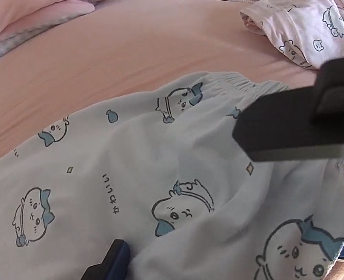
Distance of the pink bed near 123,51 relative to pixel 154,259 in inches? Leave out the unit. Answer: 10.8
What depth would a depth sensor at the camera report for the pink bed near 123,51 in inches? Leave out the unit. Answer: 11.6
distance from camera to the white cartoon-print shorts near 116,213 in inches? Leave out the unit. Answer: 4.8
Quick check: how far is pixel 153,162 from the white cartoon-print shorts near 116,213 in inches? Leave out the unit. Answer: 1.5
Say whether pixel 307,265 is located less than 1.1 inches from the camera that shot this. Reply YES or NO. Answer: NO
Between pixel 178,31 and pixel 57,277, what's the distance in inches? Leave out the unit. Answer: 13.0
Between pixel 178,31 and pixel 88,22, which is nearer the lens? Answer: pixel 178,31
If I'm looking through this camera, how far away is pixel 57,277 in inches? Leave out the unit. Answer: 3.8
